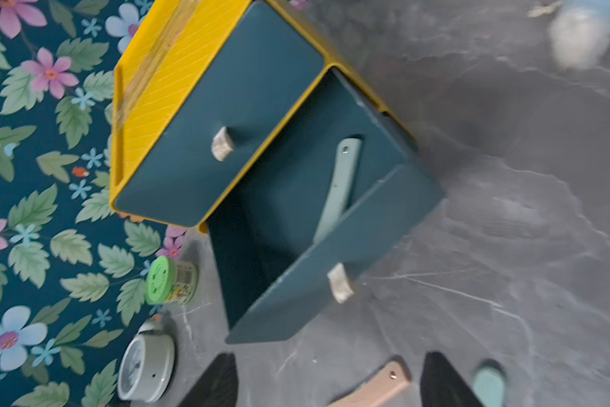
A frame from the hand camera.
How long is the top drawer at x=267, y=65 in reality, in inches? 7 in
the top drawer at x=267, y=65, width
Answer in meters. 0.07 m
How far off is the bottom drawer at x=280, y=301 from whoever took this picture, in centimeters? 25 cm
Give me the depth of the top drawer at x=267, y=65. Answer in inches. 9 in
